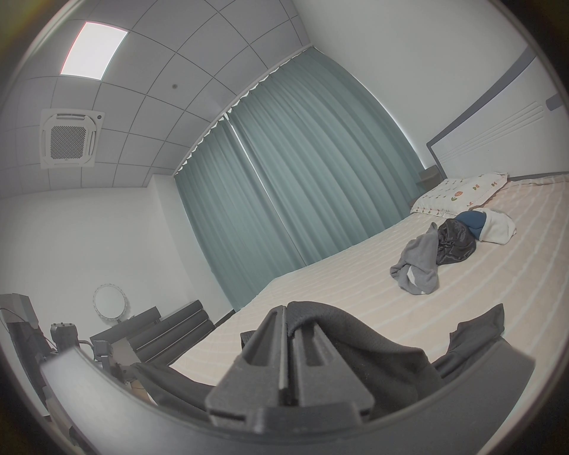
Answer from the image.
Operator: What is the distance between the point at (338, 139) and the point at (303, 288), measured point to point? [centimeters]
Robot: Close to 152 centimeters.
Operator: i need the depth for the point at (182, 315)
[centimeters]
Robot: Somewhere near 174 centimeters.
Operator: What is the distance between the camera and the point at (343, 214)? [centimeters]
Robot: Its depth is about 156 centimeters.
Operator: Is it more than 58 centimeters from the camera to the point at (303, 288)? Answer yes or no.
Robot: yes
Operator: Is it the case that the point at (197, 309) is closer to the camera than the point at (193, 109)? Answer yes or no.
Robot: no
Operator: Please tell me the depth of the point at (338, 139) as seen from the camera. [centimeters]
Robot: Approximately 146 centimeters.
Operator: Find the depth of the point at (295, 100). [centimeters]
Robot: Approximately 155 centimeters.
